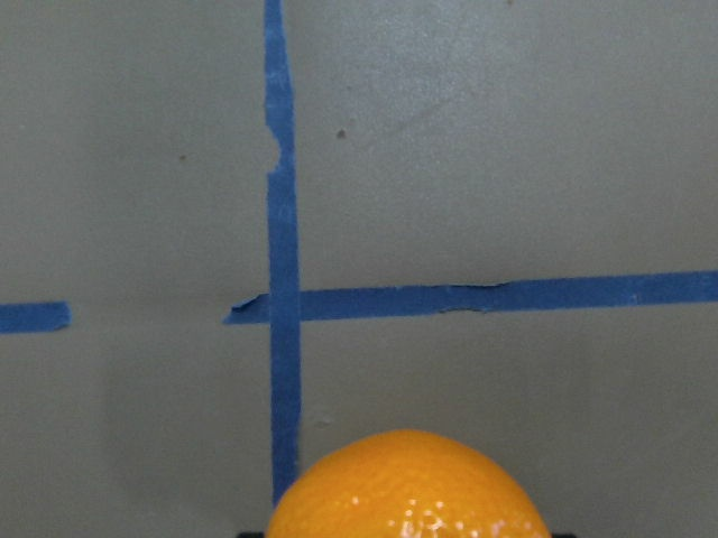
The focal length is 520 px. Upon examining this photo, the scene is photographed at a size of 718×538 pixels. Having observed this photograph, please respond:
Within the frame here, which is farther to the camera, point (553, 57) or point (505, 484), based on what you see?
point (553, 57)

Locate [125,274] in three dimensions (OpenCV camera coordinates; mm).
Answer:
(-86, 2, 190)

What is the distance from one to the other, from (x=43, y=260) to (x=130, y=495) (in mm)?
92

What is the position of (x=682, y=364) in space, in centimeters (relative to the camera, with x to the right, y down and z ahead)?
(10.8, 3.3, 17.3)

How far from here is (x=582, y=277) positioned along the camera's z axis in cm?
17.8

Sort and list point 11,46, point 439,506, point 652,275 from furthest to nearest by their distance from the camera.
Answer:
point 11,46 > point 652,275 > point 439,506

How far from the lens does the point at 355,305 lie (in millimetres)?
183

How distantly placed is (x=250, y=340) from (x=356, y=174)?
71mm

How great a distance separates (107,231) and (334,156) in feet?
0.292

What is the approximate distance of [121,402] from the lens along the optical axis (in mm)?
185

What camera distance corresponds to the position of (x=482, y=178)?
0.607 feet

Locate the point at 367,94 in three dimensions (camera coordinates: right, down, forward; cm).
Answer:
(0.3, -6.4, 19.2)

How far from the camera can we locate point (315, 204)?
18.8 centimetres

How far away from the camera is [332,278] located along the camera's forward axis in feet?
0.605

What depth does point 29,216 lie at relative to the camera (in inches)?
7.69

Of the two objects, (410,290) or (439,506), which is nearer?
(439,506)

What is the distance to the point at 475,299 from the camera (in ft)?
0.591

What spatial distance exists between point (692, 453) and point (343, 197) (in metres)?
0.145

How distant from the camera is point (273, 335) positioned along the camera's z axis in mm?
183

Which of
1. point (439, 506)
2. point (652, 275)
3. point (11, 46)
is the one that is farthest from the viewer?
point (11, 46)

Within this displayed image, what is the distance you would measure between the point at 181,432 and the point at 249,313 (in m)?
0.048

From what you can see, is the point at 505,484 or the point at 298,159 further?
the point at 298,159

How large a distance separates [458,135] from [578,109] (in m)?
0.044
